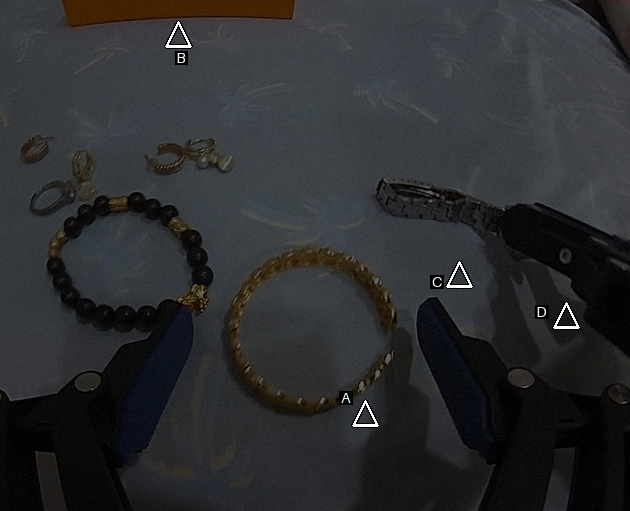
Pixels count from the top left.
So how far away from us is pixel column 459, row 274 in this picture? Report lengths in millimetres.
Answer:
152 millimetres.
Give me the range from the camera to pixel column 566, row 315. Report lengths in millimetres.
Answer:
147 millimetres.
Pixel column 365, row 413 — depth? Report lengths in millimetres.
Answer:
117 millimetres.
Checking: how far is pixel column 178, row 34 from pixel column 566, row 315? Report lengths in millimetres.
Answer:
304 millimetres.
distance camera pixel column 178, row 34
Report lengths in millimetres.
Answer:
230 millimetres.
